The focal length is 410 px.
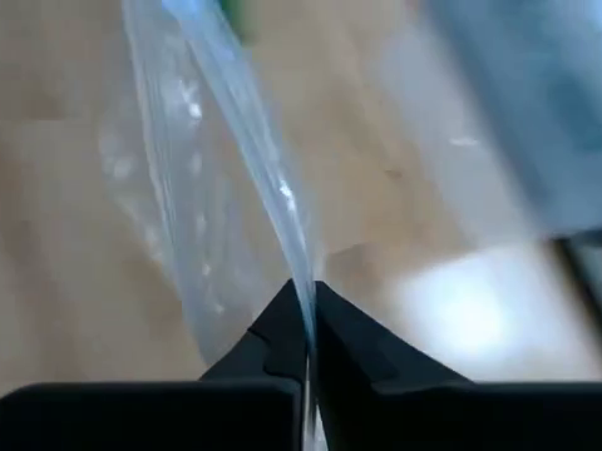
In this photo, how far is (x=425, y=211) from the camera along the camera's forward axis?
36.3 cm

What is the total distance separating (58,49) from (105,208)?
0.329ft

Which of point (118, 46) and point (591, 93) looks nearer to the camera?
point (118, 46)

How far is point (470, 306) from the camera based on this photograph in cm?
35.5

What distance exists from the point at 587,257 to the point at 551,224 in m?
0.21

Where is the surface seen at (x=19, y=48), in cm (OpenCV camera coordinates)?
(-15.5, -9.8, 21.0)

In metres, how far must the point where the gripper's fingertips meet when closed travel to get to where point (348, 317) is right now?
0.03

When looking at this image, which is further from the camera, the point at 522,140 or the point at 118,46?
the point at 522,140

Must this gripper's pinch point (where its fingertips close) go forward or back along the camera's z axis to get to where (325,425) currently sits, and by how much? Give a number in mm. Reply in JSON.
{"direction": "back", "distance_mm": 25}

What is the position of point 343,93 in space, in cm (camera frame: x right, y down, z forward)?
(3.5, -11.4, 35.2)

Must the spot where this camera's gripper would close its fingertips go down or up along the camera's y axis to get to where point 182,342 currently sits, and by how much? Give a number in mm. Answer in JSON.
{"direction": "down", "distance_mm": 44}

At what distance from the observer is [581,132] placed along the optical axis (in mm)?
293

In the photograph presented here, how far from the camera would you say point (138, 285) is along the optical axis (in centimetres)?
20.7

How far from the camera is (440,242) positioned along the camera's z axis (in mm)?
360

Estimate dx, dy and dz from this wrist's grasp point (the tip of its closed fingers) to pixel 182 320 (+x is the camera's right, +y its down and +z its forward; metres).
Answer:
(-0.066, 0.032, 0.105)

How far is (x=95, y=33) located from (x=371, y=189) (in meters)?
0.22

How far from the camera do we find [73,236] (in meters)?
0.20

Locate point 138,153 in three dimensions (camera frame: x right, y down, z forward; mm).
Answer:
(-95, -42, 230)

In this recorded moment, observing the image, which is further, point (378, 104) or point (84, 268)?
point (378, 104)

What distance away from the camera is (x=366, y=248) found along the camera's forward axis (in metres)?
0.31

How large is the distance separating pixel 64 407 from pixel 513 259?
44.5cm

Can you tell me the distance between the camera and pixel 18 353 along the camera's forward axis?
0.17 m

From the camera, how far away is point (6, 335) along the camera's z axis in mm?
168

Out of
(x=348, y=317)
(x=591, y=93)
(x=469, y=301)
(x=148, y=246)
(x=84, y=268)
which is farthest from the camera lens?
(x=469, y=301)

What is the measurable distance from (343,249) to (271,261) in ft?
0.20

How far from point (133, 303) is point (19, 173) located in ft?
0.28

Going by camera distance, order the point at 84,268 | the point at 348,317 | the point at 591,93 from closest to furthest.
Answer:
1. the point at 348,317
2. the point at 84,268
3. the point at 591,93
